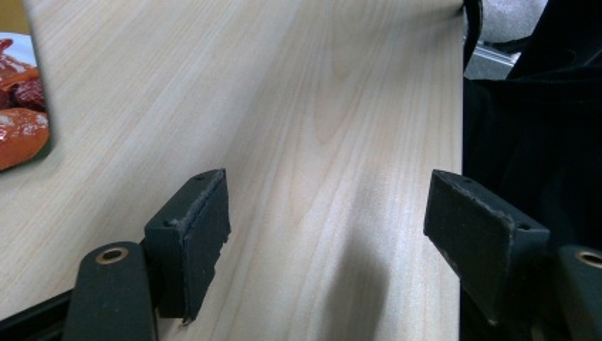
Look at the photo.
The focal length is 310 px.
The range from the camera to the spot at column 117, row 162 is 5.0 inches.
For the spot at column 368, row 262 versus the spot at column 391, row 108, closer to the camera is the spot at column 368, row 262.
From the viewpoint of this photo, the spot at column 342, row 57 is 6.9 inches away.
By my estimate, the spot at column 375, row 120 is 6.2 inches from the camera.
Of the two, the spot at column 422, row 71 and the spot at column 110, row 198, the farther is the spot at column 422, row 71.
The distance of the spot at column 368, row 262 from the spot at column 422, row 71 is about 4.7 inches.
